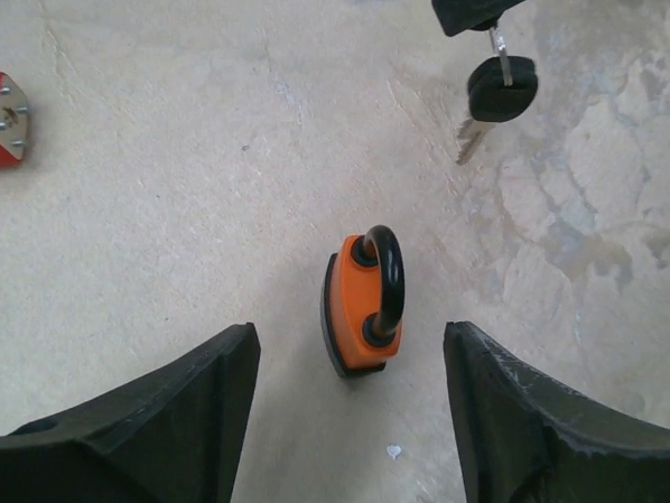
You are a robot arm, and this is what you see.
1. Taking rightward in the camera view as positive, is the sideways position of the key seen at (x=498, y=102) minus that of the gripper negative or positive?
positive
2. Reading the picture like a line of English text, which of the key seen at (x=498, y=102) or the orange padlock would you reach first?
the orange padlock
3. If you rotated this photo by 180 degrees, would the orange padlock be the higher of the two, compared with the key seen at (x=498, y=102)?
yes
